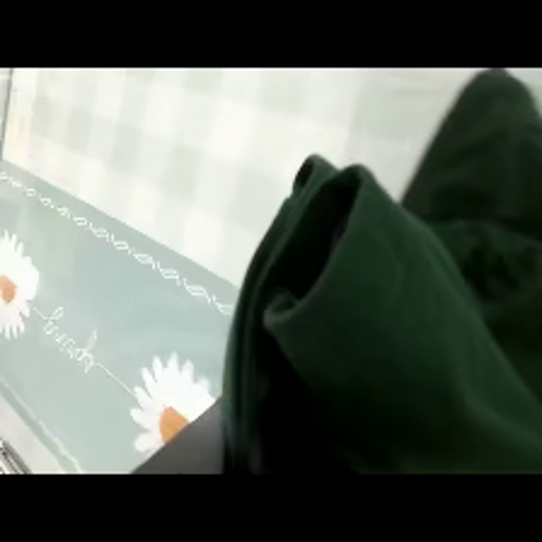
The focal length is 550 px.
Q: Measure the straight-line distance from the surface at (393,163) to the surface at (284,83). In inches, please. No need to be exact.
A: Around 4 in.
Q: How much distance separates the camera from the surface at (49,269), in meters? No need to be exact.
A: Around 0.61 m.
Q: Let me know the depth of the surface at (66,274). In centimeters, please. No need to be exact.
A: Around 58 cm.
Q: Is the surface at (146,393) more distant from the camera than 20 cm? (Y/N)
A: Y.
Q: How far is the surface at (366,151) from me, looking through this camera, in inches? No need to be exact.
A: Around 13 in.
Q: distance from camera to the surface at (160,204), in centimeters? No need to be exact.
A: Around 47 cm.
